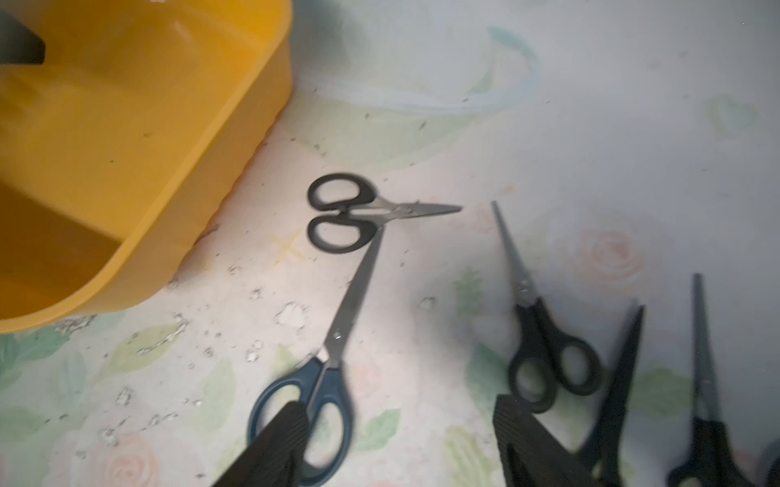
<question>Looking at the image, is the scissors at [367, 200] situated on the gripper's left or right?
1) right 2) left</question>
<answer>2) left</answer>
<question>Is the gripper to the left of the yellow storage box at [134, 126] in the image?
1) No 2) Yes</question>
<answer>1) No</answer>
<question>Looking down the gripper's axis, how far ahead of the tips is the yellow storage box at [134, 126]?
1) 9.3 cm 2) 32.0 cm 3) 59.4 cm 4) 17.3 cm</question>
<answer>4) 17.3 cm</answer>
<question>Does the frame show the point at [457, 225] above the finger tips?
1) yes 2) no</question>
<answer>1) yes</answer>
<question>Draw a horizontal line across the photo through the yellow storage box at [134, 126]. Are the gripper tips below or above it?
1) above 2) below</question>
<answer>2) below</answer>
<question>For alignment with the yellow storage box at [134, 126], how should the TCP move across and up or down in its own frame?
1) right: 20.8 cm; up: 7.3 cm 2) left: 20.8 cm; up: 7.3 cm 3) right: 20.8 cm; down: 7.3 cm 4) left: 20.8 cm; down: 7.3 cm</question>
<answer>2) left: 20.8 cm; up: 7.3 cm</answer>
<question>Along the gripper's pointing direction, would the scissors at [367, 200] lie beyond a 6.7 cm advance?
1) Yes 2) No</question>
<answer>1) Yes</answer>
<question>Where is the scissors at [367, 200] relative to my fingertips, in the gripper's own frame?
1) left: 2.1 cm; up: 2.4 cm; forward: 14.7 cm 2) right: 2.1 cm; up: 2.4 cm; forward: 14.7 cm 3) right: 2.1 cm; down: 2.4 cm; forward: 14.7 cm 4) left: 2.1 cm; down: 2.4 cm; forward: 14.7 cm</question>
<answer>1) left: 2.1 cm; up: 2.4 cm; forward: 14.7 cm</answer>
